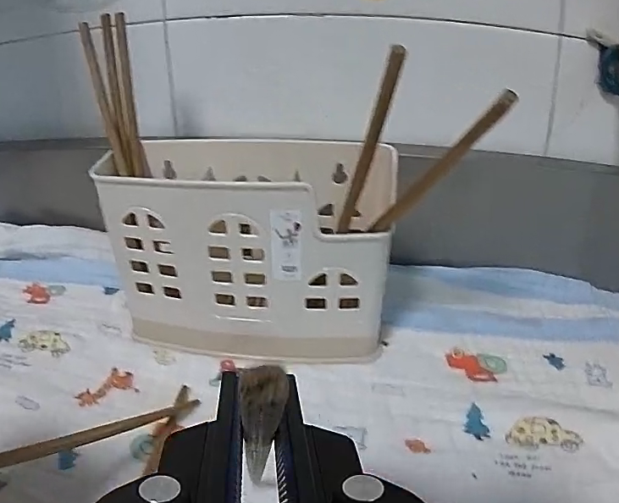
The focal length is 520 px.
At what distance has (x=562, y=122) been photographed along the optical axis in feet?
1.326

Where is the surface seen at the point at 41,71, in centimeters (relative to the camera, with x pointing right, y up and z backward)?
(-25.5, 17.7, -43.6)

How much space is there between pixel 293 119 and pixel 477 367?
25.1cm

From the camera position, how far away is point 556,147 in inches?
16.43

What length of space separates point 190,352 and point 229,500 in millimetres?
309

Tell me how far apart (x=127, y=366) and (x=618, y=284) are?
0.449 metres

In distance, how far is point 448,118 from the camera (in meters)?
0.420

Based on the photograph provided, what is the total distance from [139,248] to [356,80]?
221 mm

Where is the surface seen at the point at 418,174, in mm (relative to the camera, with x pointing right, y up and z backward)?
(90, 63, -420)

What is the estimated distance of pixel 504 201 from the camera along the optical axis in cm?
42.5

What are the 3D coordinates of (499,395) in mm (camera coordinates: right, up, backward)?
(135, -100, -340)

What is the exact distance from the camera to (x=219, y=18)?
40.0 cm

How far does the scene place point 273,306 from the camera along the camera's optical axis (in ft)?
1.146

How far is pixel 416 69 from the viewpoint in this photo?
402 mm

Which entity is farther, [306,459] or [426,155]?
[426,155]

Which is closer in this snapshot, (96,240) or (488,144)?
(488,144)

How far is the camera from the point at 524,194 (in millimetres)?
418

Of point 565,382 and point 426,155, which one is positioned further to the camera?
point 426,155

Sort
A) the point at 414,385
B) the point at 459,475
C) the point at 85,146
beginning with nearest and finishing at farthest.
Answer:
the point at 459,475, the point at 414,385, the point at 85,146

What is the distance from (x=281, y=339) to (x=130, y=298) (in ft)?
0.383

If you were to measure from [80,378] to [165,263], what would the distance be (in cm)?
11.1

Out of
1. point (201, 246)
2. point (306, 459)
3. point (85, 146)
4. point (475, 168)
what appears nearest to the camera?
point (306, 459)

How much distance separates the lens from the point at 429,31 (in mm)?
383
